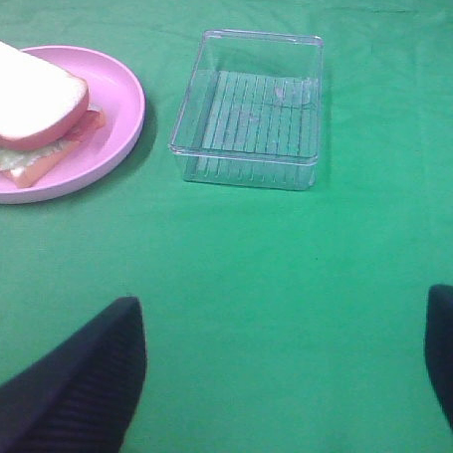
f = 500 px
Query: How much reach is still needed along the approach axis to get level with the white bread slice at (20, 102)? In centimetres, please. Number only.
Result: 36.5
